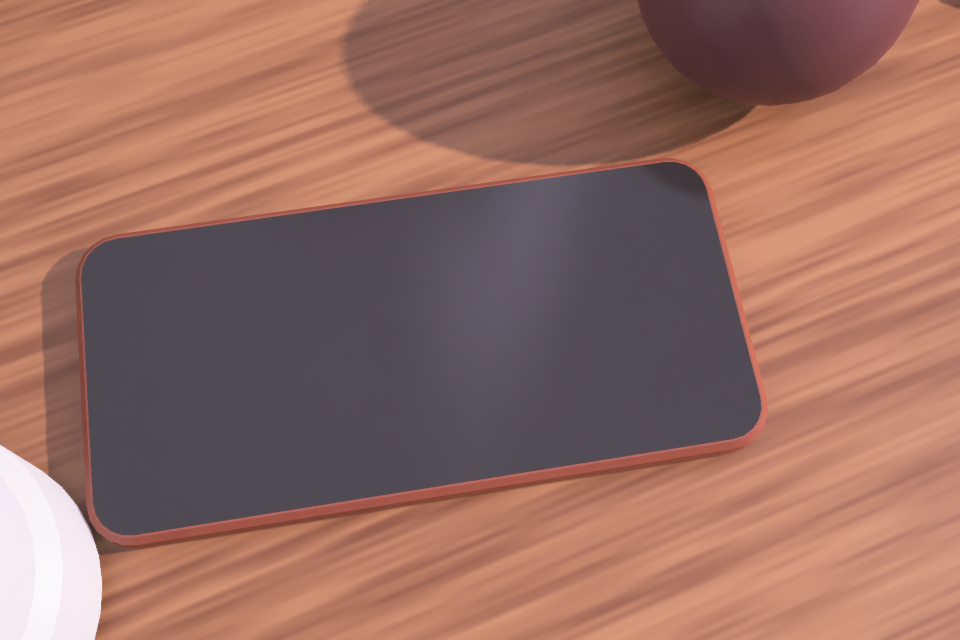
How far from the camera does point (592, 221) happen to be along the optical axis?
11.04 inches

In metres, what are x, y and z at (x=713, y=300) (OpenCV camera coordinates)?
(0.057, -0.005, 0.274)

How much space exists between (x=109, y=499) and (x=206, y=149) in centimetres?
9.5

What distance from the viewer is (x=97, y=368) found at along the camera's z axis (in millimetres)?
265

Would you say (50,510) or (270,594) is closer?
(50,510)

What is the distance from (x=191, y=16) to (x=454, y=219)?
97 mm

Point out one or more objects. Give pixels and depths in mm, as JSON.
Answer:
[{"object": "phone", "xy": [408, 351], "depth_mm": 268}]

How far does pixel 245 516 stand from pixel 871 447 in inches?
5.86

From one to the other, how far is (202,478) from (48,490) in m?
0.033

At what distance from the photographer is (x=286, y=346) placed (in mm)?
268

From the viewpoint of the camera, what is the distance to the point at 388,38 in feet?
1.007

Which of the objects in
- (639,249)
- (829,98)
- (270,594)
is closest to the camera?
(270,594)

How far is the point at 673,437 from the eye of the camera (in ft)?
0.860

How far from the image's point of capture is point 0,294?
0.279 meters

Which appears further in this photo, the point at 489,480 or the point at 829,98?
the point at 829,98

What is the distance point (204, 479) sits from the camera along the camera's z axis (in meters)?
0.256

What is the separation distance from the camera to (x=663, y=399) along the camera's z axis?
0.870 ft

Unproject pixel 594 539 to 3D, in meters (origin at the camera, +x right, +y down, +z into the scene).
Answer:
(0.027, 0.051, 0.262)
